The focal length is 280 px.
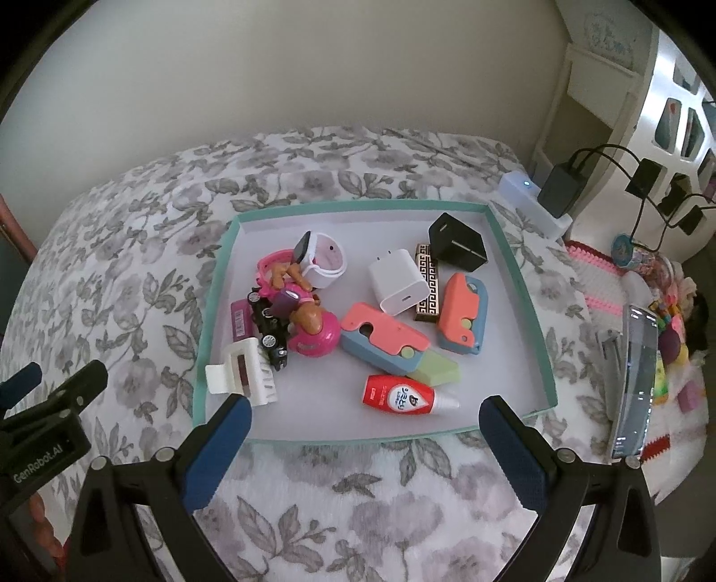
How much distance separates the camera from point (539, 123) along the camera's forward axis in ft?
1.270

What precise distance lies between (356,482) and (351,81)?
0.598 m

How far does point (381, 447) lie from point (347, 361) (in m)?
0.076

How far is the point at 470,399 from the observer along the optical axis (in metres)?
0.210

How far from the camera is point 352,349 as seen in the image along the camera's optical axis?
0.218 metres

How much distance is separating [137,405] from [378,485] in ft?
0.816

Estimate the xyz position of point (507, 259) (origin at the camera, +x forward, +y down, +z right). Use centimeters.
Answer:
(25.5, -5.8, 15.0)

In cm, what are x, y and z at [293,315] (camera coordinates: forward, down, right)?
(20.4, 0.0, -5.3)

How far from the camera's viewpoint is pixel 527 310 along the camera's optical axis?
0.743 ft

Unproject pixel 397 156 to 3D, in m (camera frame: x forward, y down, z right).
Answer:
(0.370, -0.244, 0.052)

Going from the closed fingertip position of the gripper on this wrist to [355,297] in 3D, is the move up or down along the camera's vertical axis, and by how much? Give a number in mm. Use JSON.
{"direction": "up", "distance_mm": 53}

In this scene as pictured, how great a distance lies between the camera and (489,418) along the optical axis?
0.093m

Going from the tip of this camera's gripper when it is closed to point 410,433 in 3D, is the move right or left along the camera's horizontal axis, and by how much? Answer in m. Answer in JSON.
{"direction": "right", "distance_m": 0.036}

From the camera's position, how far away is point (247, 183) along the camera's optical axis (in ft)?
1.091

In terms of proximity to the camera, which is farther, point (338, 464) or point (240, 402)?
point (338, 464)

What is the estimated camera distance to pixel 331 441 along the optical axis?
0.570ft

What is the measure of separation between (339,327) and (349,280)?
0.069 m

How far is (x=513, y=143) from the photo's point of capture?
44.9 cm

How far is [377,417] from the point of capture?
0.673ft

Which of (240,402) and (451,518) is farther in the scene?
(451,518)

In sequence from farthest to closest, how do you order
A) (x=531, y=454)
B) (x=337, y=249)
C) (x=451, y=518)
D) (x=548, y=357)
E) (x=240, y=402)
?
(x=337, y=249) > (x=548, y=357) > (x=451, y=518) > (x=240, y=402) > (x=531, y=454)

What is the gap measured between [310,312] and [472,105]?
0.528 m

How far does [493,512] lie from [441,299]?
7.82 inches

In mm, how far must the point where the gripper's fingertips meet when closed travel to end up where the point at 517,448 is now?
76

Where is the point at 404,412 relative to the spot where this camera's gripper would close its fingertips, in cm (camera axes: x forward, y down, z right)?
(6.5, 3.5, 2.9)

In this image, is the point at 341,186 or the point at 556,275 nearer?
the point at 556,275

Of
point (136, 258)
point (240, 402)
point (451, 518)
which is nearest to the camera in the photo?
point (240, 402)
